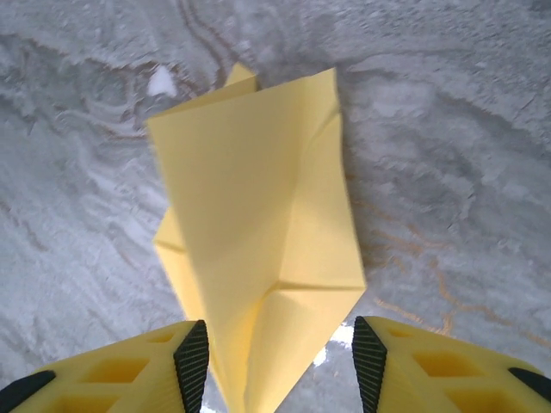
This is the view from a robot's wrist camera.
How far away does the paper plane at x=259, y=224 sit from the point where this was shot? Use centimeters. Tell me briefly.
Looks like 15.0 cm.
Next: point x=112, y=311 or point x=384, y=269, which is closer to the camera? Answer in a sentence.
I'd say point x=384, y=269.
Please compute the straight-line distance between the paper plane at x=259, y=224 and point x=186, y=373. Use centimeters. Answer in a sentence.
It comes to 8.0 cm.
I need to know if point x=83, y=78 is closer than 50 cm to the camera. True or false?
True.
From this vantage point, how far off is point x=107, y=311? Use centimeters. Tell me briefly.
Roughly 23.3 cm from the viewpoint.
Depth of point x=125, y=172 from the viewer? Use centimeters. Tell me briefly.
21.3 cm.
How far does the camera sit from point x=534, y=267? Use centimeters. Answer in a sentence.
That's 12.7 cm.
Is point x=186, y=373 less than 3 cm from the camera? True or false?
False.
